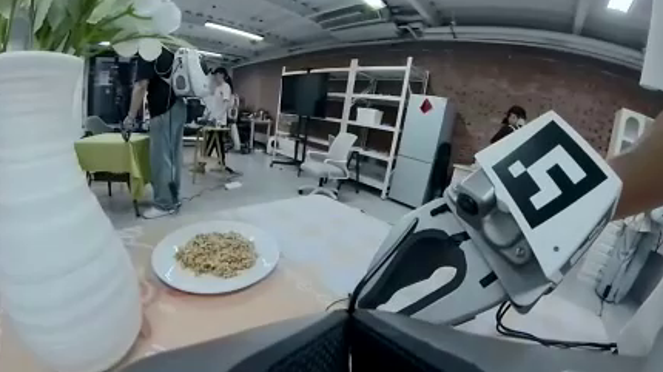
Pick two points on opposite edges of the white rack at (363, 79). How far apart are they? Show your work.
Actual size ~ 158.4 cm
Edge pixels: (338, 129), (419, 68)
Size in the image = sqrt((419 - 338)**2 + (129 - 68)**2) = 101 px
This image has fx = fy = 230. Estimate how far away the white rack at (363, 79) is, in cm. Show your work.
Distance from the camera = focal length * actual size / size in the image = 230 * 158.4 / 101 = 360.7 cm
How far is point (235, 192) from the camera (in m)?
2.628
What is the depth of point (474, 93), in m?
2.930
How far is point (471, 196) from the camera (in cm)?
14.3
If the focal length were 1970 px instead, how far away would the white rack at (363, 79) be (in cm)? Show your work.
Distance from the camera = focal length * actual size / size in the image = 1970 * 158.4 / 101 = 3089.6 cm
